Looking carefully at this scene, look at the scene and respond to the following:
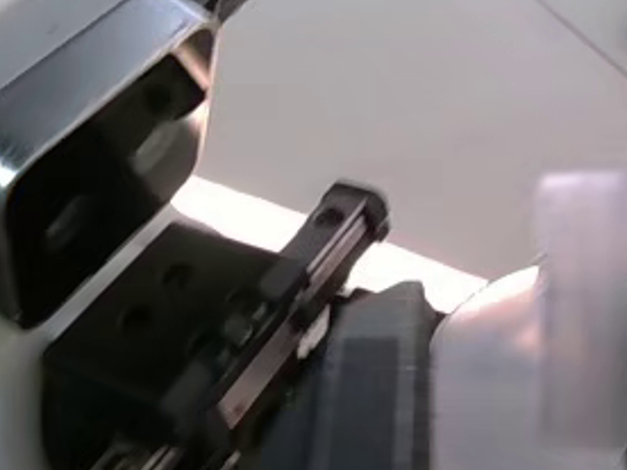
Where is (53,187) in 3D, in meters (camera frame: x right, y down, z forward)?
(-0.032, -0.006, 0.117)

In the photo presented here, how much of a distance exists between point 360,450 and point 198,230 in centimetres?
9.9

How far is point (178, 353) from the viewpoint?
0.473 ft

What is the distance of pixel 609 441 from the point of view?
83 millimetres

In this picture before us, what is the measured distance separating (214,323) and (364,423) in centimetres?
8.3

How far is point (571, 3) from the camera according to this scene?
517mm

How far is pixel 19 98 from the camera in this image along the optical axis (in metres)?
0.112

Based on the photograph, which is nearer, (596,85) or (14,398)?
(14,398)

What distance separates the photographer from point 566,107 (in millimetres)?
453

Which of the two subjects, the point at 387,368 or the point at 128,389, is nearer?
the point at 387,368

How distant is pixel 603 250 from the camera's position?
0.084m

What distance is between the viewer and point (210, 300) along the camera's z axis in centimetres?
15.0

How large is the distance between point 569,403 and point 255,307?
0.074 m

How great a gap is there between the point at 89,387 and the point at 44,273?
2.2 centimetres

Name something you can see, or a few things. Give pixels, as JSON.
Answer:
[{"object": "white plunger ring", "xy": [587, 307]}]

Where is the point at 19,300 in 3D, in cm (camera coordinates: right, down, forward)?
(-4.0, 0.9, 12.8)

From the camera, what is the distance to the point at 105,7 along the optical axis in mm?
118
